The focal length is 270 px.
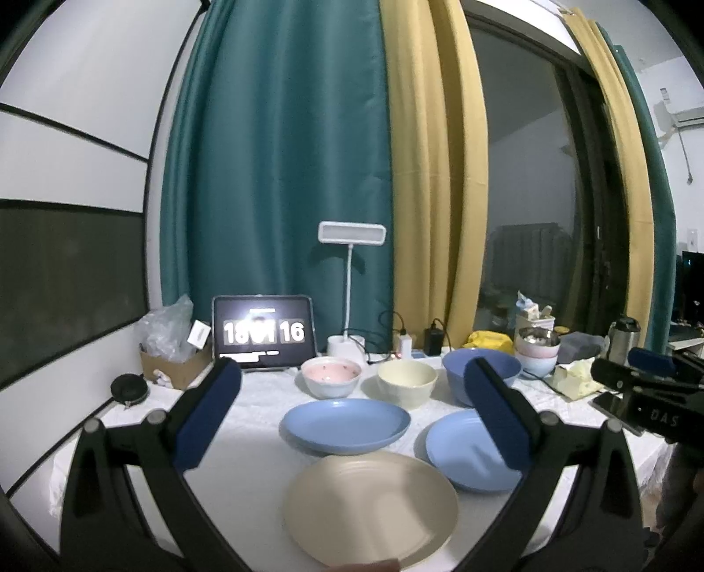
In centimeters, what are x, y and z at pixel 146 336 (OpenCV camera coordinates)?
(-40.7, 10.5, 42.1)

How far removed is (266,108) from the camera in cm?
57.8

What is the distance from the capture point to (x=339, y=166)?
62.9 centimetres

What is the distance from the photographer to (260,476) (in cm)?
27.3

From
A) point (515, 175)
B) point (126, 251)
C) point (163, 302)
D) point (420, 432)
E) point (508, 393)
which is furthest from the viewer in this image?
point (515, 175)

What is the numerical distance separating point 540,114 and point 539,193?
0.49 meters

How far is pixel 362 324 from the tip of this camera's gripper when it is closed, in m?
0.60

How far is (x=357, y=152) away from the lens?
642 millimetres

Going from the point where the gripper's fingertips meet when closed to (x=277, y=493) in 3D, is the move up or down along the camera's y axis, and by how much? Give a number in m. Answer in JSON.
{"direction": "down", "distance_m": 0.223}

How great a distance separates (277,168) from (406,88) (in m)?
0.40

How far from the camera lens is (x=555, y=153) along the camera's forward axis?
1.02 metres

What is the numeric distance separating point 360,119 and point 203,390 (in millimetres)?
725

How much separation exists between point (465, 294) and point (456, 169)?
333 mm

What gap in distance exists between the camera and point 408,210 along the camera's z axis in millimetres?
636

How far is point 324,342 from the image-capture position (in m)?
0.69

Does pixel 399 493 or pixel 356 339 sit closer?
pixel 399 493

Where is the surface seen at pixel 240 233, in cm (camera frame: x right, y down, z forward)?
(-27.6, -12.6, 63.0)

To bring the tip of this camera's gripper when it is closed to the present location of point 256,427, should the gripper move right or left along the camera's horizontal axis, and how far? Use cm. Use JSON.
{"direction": "left", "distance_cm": 15.4}

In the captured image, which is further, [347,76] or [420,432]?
[347,76]

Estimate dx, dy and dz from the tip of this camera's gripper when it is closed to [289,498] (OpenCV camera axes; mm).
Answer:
(-68, 205, 95)

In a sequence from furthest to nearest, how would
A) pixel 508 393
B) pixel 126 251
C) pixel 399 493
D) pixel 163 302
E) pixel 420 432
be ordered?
pixel 163 302 → pixel 126 251 → pixel 420 432 → pixel 399 493 → pixel 508 393

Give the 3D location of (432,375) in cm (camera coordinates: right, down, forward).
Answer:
(16.1, 17.8, 49.1)

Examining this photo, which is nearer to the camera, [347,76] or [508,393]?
[508,393]

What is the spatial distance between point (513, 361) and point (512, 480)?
0.28 m

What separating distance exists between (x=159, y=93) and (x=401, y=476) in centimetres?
90.3

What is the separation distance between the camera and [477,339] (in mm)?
657

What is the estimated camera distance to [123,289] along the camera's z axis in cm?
41.9
